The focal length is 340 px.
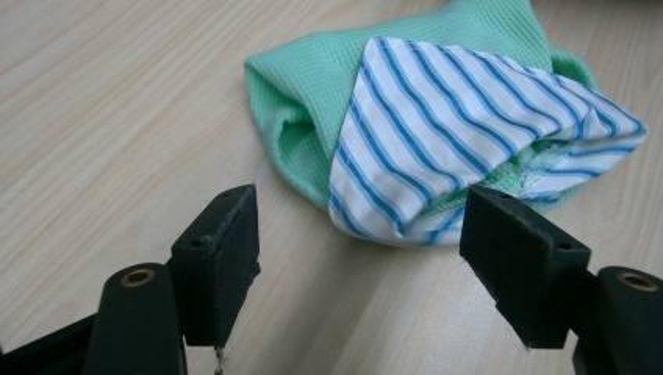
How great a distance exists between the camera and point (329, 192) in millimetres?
146

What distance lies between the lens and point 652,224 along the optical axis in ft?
0.551

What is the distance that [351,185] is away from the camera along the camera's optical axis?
0.141 metres

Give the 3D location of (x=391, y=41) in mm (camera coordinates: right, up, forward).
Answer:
(29, 71, 164)

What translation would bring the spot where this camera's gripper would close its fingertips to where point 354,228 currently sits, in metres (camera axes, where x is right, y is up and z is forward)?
(0.000, -0.009, 0.025)

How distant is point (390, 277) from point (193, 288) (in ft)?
0.321

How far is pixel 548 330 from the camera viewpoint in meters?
0.072

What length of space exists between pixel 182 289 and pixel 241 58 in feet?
0.497

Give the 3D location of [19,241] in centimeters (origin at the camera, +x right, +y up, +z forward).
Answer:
(-13.1, -2.2, 14.1)

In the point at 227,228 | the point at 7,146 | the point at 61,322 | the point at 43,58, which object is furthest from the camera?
the point at 43,58

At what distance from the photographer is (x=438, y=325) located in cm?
14.2

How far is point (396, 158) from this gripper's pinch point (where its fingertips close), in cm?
4.2

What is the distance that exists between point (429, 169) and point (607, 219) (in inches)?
3.98

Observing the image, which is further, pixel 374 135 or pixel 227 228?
pixel 374 135

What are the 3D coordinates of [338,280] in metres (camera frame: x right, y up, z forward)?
(0.003, -0.040, 0.146)

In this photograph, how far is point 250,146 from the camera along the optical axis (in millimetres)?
167

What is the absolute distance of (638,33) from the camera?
219mm

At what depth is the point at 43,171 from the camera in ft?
0.503

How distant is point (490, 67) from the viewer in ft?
0.536

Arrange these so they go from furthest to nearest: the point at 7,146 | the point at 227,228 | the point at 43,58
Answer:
1. the point at 43,58
2. the point at 7,146
3. the point at 227,228

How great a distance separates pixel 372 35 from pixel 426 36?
0.028 meters

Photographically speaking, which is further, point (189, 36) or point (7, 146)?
point (189, 36)

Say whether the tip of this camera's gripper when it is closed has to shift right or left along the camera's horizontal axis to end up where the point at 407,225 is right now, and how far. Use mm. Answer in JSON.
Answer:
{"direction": "right", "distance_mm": 21}

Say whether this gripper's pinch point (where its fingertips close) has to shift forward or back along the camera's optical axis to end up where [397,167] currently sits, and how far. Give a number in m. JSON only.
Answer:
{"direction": "forward", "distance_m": 0.031}

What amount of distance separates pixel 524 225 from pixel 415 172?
69 millimetres

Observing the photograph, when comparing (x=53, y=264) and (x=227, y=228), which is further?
(x=53, y=264)

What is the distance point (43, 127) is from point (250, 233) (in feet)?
0.463
